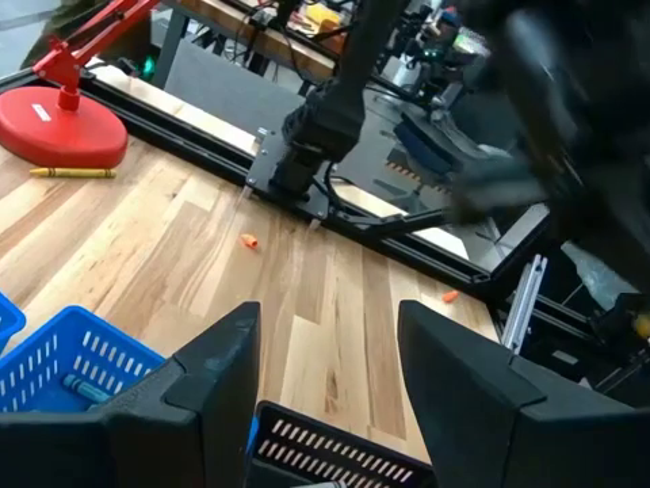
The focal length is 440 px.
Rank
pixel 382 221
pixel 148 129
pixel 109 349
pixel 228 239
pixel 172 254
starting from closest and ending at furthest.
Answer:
pixel 109 349, pixel 172 254, pixel 228 239, pixel 148 129, pixel 382 221

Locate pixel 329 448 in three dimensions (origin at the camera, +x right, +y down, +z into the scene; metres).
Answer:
(0.003, 0.153, 0.328)

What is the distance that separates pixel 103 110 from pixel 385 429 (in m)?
0.506

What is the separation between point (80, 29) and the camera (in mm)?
464

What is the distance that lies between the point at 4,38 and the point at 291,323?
2908 millimetres

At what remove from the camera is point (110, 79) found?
64.5cm

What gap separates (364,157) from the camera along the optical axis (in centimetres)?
162.8

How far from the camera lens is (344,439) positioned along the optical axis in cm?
32.6

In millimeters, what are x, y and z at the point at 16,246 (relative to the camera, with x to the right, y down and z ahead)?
(-272, 2, 366)

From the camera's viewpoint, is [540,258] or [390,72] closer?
[540,258]

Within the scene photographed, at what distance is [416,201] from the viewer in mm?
2793

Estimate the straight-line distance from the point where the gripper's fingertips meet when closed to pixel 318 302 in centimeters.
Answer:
40.6

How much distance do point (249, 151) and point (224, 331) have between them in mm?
642

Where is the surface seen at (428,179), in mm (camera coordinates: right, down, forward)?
(578, -362, 2525)

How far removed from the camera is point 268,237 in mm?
563

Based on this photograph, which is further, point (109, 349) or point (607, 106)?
point (109, 349)

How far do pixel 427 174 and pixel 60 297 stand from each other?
7.728 feet

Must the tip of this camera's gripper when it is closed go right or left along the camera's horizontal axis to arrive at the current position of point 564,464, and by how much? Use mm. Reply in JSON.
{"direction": "right", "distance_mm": 27}

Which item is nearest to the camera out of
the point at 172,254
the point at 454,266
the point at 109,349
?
the point at 109,349

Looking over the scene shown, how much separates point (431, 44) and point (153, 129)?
1425 millimetres

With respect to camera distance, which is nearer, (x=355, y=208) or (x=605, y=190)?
(x=605, y=190)

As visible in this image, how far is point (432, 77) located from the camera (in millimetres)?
1688

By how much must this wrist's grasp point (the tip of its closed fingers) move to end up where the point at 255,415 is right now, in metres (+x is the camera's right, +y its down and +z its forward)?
(-0.052, 0.102, 0.199)

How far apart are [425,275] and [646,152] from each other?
461mm

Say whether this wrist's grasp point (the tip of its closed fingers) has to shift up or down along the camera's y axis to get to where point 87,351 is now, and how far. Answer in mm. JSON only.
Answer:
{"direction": "down", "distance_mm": 56}

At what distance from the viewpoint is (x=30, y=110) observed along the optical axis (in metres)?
0.477

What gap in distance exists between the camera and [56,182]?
44.9 centimetres
